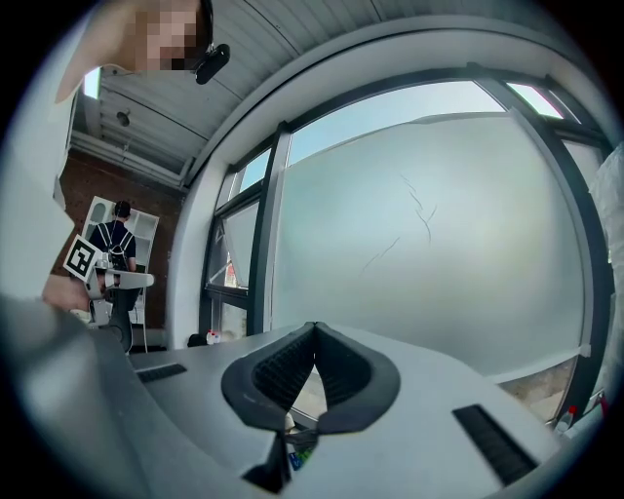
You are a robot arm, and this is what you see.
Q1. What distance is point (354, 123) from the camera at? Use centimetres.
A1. 79

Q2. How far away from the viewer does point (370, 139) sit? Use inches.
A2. 27

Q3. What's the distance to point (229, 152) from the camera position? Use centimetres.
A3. 138

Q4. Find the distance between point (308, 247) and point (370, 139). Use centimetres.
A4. 69

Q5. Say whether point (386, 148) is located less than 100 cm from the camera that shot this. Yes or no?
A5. Yes

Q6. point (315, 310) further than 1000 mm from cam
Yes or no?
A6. No

